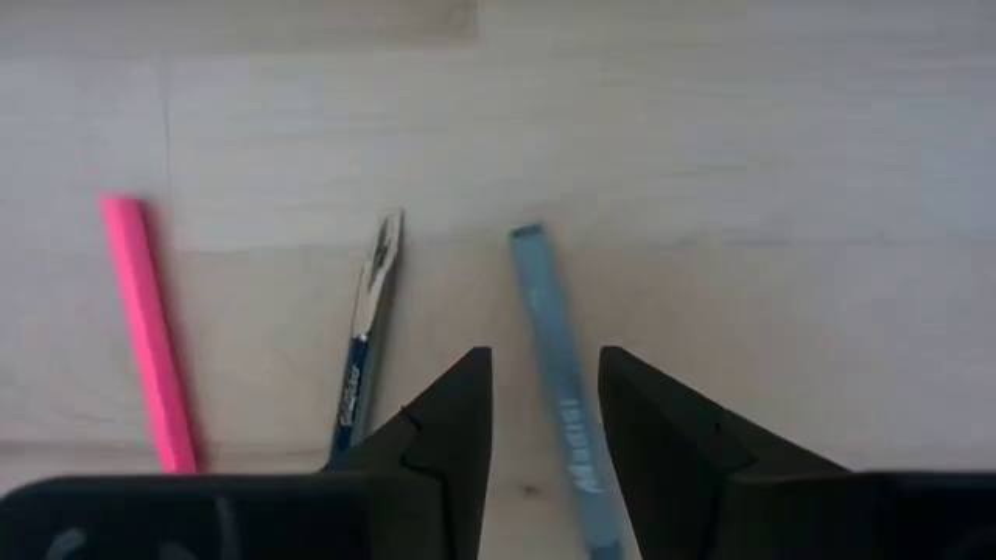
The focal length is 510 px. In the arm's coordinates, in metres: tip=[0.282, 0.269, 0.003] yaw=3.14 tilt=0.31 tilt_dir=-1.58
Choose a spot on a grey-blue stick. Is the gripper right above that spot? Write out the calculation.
Grey-blue stick: pixel (548, 358)
Spot straight below the gripper: (545, 364)
Error right in the image ≈ 0.000 m
Error up in the image ≈ 0.002 m
Image right, in the arm's axes = (cos(yaw), sin(yaw)) = (cos(3.14), sin(3.14)) = (-1.000, 0.002)
Image up, in the arm's axes = (-sin(yaw), cos(yaw)) = (-0.002, -1.000)
Move = error right × image right + error up × image up = 0.000 × (-1.000, 0.002) + 0.002 × (-0.002, -1.000) = (0.000, -0.002) m
Goal = tip + move = (0.282, 0.269) + (0.000, -0.002) = (0.282, 0.267) m
Distance to move = √(0.000² + (-0.002)²) = 0.002 m
Lined up (within 0.02 m)? 0.002 < 0.02, so yes
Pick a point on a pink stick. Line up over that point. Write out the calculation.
Pink stick: pixel (148, 333)
Spot straight below the gripper: (545, 364)
Error right in the image ≈ -0.094 m
Error up in the image ≈ 0.008 m
Image right, in the arm's axes = (cos(yaw), sin(yaw)) = (cos(3.14), sin(3.14)) = (-1.000, 0.002)
Image up, in the arm's axes = (-sin(yaw), cos(yaw)) = (-0.002, -1.000)
Move = error right × image right + error up × image up = -0.094 × (-1.000, 0.002) + 0.008 × (-0.002, -1.000) = (0.094, -0.008) m
Goal = tip + move = (0.282, 0.269) + (0.094, -0.008) = (0.376, 0.261) m
Distance to move = √(0.094² + (-0.008)²) = 0.094 m
Lined up before moving (within 0.02 m)? 0.094 ≥ 0.02, so no
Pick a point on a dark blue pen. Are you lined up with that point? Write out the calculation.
Dark blue pen: pixel (366, 333)
Spot straight below the gripper: (545, 364)
Error right in the image ≈ -0.043 m
Error up in the image ≈ 0.008 m
Image right, in the arm's axes = (cos(yaw), sin(yaw)) = (cos(3.14), sin(3.14)) = (-1.000, 0.002)
Image up, in the arm's axes = (-sin(yaw), cos(yaw)) = (-0.002, -1.000)
Move = error right × image right + error up × image up = -0.043 × (-1.000, 0.002) + 0.008 × (-0.002, -1.000) = (0.043, -0.008) m
Goal = tip + move = (0.282, 0.269) + (0.043, -0.008) = (0.325, 0.261) m
Distance to move = √(0.043² + (-0.008)²) = 0.044 m
Lined up (within 0.02 m)? 0.044 ≥ 0.02, so no
